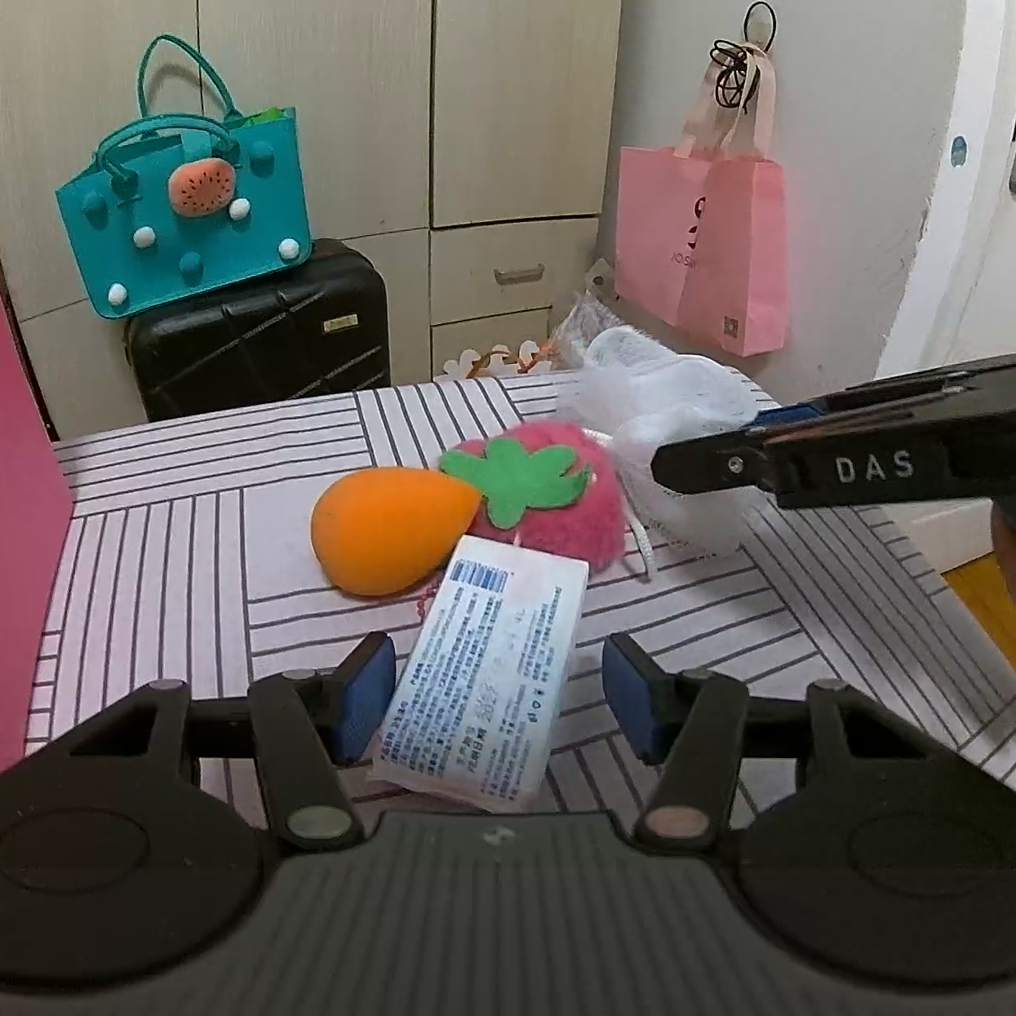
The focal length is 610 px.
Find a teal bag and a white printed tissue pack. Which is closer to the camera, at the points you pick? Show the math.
Teal bag: at (185, 204), depth: about 56.6 cm
White printed tissue pack: at (476, 705), depth: about 14.5 cm
Compare the depths: 14.5 < 56.6
Closer: white printed tissue pack
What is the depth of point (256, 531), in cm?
21.4
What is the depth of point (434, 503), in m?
0.185
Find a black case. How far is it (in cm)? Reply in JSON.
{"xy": [308, 329], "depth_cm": 73.6}
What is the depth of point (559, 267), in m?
1.115
